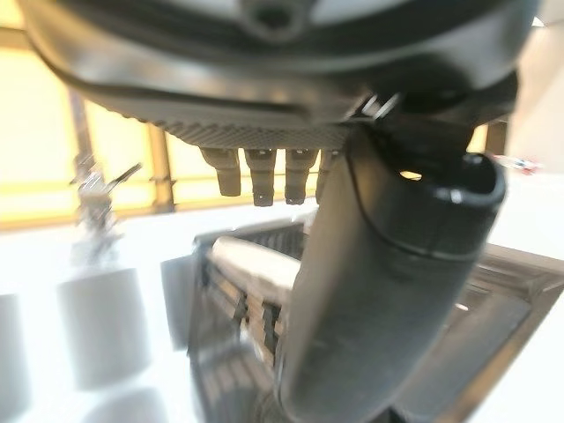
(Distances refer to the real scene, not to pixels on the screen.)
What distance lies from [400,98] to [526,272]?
0.35 meters

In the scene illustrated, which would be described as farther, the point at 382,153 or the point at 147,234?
the point at 147,234

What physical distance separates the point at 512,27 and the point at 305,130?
41mm

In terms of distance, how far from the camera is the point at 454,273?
0.06m

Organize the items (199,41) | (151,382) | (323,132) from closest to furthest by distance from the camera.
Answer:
(199,41) → (323,132) → (151,382)

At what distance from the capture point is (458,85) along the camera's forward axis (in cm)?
5.0

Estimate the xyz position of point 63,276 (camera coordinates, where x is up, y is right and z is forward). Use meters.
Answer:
(-0.066, -0.295, 0.346)

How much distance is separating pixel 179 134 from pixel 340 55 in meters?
0.04

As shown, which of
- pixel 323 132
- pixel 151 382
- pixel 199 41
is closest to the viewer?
pixel 199 41

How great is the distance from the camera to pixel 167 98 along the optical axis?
0.174 ft

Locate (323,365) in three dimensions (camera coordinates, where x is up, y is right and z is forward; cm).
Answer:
(-4.3, 0.9, 8.3)

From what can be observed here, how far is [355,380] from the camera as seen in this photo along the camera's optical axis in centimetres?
8.4

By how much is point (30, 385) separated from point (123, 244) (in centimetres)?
19.7

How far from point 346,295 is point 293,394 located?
4.7cm

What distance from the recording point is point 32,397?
1.087ft

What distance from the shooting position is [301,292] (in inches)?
3.38

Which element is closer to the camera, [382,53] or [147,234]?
[382,53]

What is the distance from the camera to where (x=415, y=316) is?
0.07 meters

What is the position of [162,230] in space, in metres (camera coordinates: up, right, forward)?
(-0.010, -0.220, 0.452)

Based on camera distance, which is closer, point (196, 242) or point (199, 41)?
point (199, 41)

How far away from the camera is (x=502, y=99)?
2.08 inches

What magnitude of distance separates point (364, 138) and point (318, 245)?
0.03 metres

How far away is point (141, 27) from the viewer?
4.1 centimetres
